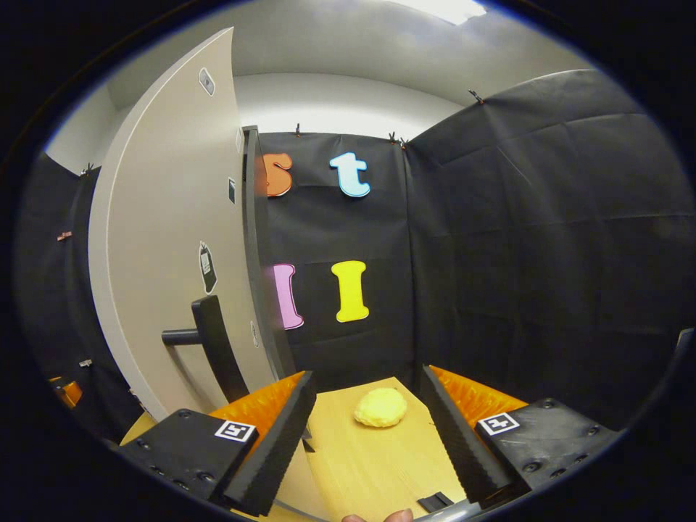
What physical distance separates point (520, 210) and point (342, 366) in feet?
3.14

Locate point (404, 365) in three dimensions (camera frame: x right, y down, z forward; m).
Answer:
(0.273, 0.585, 1.015)

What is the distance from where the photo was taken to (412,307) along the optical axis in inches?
40.29

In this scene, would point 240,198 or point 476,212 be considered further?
point 476,212

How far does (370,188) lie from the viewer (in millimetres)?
984

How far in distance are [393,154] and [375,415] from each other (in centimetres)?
121.9

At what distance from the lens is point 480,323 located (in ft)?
2.18

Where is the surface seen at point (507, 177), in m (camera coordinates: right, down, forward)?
(0.457, -0.277, 0.517)

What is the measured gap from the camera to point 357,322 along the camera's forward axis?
95.4 cm

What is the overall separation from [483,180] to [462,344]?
654 millimetres

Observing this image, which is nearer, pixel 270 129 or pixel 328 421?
pixel 328 421

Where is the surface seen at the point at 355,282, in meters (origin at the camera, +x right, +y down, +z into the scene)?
(0.031, 0.100, 0.955)

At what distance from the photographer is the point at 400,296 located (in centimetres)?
100.8

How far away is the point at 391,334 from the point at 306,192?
79.5 centimetres

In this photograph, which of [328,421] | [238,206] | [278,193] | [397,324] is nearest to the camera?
[238,206]

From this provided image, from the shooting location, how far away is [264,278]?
39.3cm

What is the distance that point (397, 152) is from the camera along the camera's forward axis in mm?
1045

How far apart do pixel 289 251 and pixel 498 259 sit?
0.73 meters

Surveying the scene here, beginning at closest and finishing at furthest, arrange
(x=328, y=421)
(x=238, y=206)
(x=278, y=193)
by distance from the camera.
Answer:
(x=238, y=206) < (x=328, y=421) < (x=278, y=193)

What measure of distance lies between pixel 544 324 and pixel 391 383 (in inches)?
22.94

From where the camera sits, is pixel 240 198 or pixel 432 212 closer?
pixel 240 198

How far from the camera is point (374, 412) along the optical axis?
512 millimetres

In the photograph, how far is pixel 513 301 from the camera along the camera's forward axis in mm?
539
